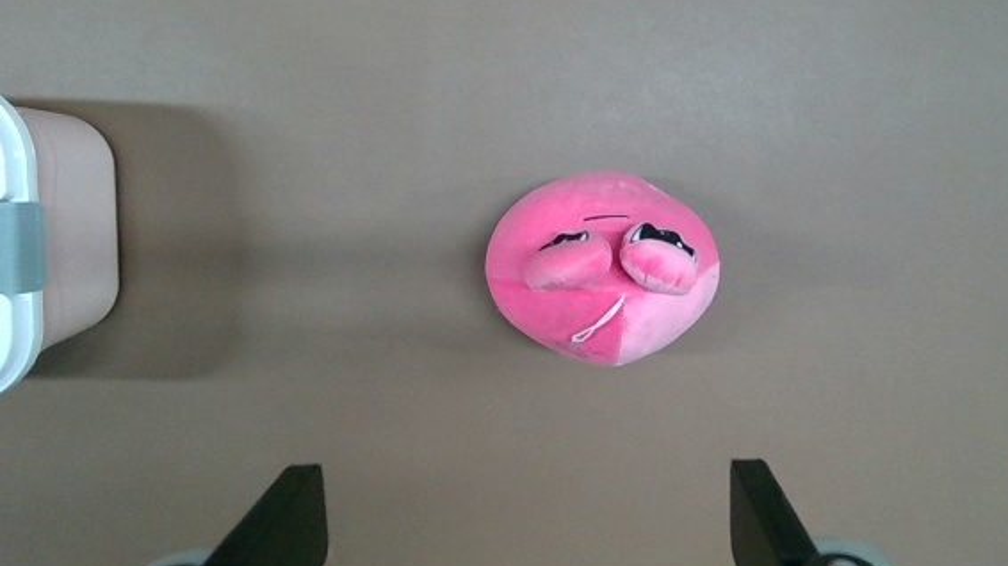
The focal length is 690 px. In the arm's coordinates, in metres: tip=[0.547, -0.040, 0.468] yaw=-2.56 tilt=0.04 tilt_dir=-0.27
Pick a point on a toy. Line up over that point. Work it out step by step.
Toy: at (602, 266)
Where the gripper would land: (564, 275)
Error right in the image: about 0.025 m
Error up in the image: about 0.007 m
Image right, in the arm's axes = (cos(yaw), sin(yaw)) = (cos(-2.56), sin(-2.56)) = (-0.836, -0.549)
Image up, in the arm's axes = (-sin(yaw), cos(yaw)) = (0.549, -0.836)
Move = error right * image right + error up * image up = 0.025 * (-0.836, -0.549) + 0.007 * (0.549, -0.836) = (-0.017, -0.020) m
Target = tip + move = (0.547, -0.040) + (-0.017, -0.020) = (0.530, -0.060) m
Distance to move = sqrt((-0.017)^2 + (-0.020)^2) = 0.026 m
Lined up already (within 0.02 m)? 0.026 >= 0.02, so no
